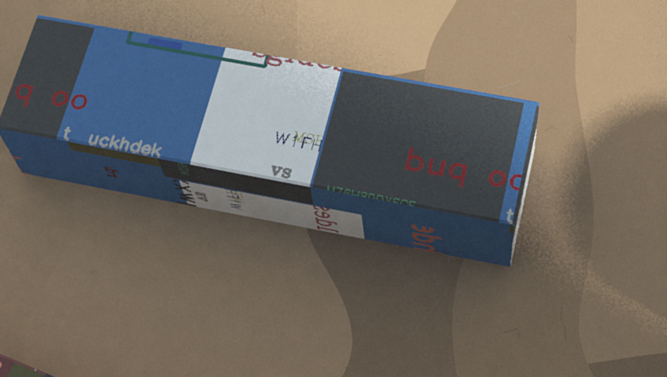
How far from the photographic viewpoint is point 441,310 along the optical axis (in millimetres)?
526

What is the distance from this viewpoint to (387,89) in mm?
522

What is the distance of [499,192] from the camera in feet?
1.650

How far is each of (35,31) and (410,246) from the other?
15.2cm

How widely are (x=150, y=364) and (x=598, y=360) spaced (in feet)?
0.497

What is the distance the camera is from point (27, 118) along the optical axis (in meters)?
0.527

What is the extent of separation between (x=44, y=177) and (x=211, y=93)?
0.076m

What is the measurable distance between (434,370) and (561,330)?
45 mm

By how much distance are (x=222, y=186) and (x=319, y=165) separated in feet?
0.122

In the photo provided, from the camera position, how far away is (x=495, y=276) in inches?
20.87

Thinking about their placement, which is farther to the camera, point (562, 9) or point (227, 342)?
point (562, 9)

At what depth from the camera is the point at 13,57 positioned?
0.581 meters

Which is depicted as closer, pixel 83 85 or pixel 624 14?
pixel 83 85

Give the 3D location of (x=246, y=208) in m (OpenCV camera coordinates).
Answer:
(-0.030, 0.007, 0.539)

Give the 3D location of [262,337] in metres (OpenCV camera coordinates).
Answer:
(-0.024, 0.051, 0.526)

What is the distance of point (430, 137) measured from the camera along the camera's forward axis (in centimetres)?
51.3

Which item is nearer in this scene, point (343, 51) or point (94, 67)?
point (94, 67)

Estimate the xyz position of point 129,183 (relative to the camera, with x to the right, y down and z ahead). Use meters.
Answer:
(-0.072, -0.002, 0.544)

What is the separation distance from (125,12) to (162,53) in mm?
59

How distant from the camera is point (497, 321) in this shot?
1.716 ft

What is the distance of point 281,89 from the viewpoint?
0.525 metres
